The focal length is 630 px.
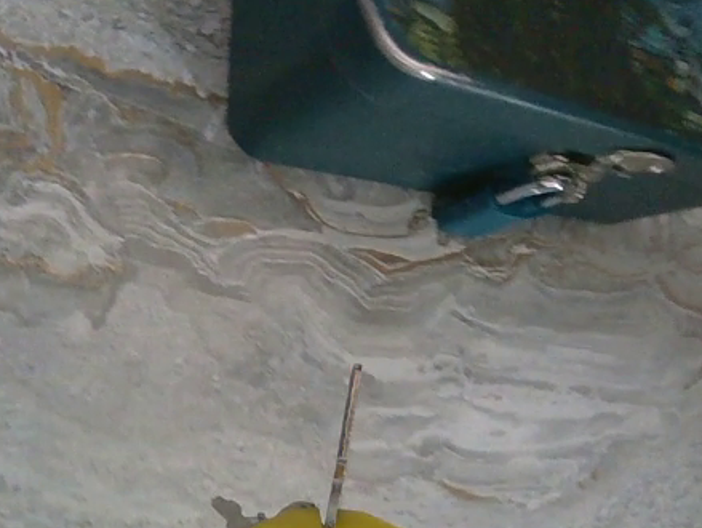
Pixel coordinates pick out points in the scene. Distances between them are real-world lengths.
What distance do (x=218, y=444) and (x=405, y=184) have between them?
96 mm

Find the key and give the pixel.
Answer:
(346, 440)

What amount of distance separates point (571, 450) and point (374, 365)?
0.093 m

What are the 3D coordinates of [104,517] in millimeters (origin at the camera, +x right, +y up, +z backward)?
(-61, -62, -147)

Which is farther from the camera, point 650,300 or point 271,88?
point 650,300

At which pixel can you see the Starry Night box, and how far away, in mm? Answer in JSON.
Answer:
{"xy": [343, 87], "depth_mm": 128}

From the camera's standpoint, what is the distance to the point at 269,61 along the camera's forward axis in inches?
5.92

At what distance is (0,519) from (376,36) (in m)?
0.131

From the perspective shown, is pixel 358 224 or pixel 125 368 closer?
pixel 125 368

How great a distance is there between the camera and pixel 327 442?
0.180m

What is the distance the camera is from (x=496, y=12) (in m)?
0.125

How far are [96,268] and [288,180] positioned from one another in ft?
0.195

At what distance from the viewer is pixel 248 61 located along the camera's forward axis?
163 mm

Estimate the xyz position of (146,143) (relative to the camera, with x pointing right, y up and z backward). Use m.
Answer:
(-0.053, 0.031, -0.162)

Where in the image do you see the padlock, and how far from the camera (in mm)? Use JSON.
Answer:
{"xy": [488, 212], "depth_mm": 192}

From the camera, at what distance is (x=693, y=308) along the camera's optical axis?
10.93 inches

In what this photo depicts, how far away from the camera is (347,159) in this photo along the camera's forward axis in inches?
6.87

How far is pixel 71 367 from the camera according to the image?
0.147 meters

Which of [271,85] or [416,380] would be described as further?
[416,380]

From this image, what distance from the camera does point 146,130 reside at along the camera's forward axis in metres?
0.163
